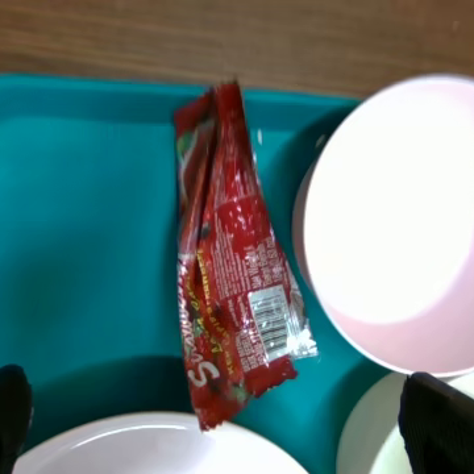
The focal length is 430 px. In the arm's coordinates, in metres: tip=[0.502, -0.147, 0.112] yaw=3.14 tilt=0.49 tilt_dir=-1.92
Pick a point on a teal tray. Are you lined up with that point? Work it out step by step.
Teal tray: pixel (33, 282)
Where the gripper would land: (180, 323)
Offset right in the image ≈ -0.063 m
Offset up in the image ≈ 0.013 m
Image right, in the arm's axes = (cos(yaw), sin(yaw)) = (cos(3.14), sin(3.14)) = (-1.000, 0.002)
Image up, in the arm's axes = (-sin(yaw), cos(yaw)) = (-0.002, -1.000)
Move = offset right · image right + offset up · image up = -0.063 · (-1.000, 0.002) + 0.013 · (-0.002, -1.000) = (0.063, -0.013) m
Target = tip + move = (0.502, -0.147) + (0.063, -0.013) = (0.565, -0.160) m
Distance to move = √(0.063² + (-0.013)²) = 0.064 m
Lined up (within 0.02 m)? 0.064 ≥ 0.02, so no
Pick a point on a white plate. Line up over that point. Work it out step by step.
White plate: pixel (138, 443)
Where the gripper would land: (180, 323)
Offset right in the image ≈ -0.016 m
Offset up in the image ≈ -0.056 m
Image right, in the arm's axes = (cos(yaw), sin(yaw)) = (cos(3.14), sin(3.14)) = (-1.000, 0.002)
Image up, in the arm's axes = (-sin(yaw), cos(yaw)) = (-0.002, -1.000)
Move = offset right · image right + offset up · image up = -0.016 · (-1.000, 0.002) + (-0.056) · (-0.002, -1.000) = (0.016, 0.056) m
Target = tip + move = (0.502, -0.147) + (0.016, 0.056) = (0.518, -0.091) m
Distance to move = √(0.016² + 0.056²) = 0.058 m
Already lined up (within 0.02 m)? 0.058 ≥ 0.02, so no
